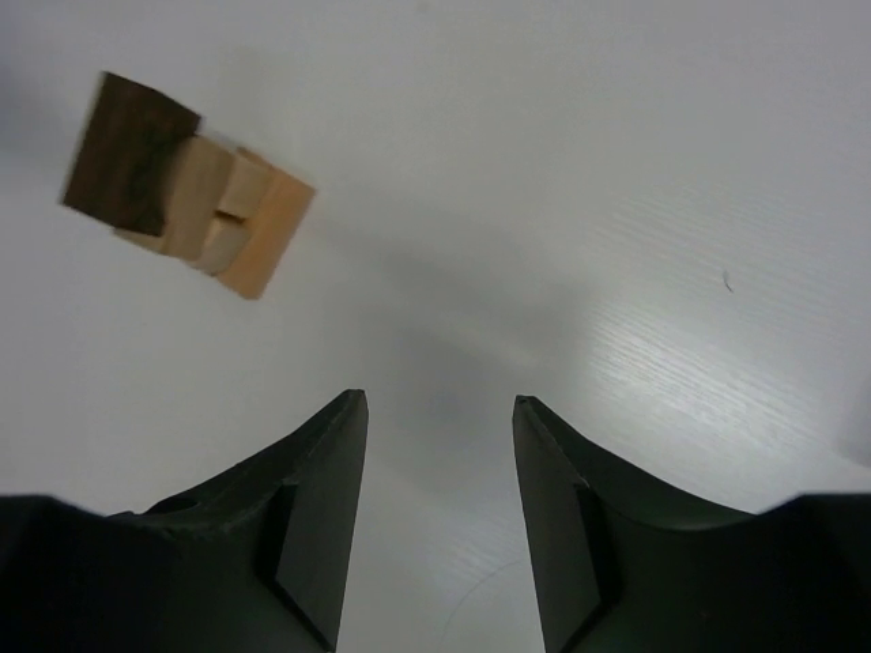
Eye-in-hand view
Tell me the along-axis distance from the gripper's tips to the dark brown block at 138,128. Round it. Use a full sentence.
Only counting the approach direction, the dark brown block at 138,128 is forward of the fingertip plane by 13 centimetres.
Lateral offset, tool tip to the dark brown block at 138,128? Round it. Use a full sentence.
In the left-right direction, the dark brown block at 138,128 is displaced from the claw by 12 centimetres to the left.
